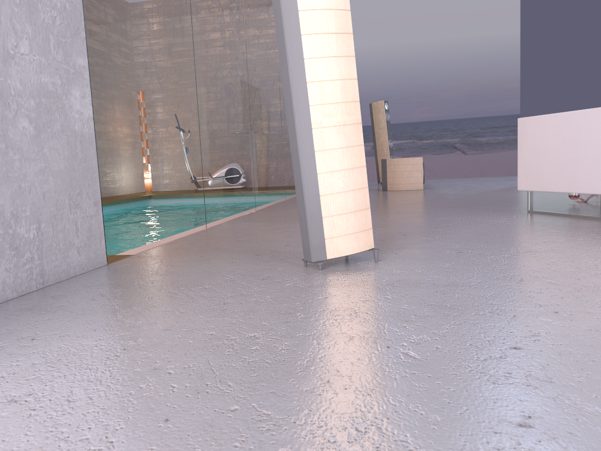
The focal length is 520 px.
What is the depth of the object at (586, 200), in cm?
456.8
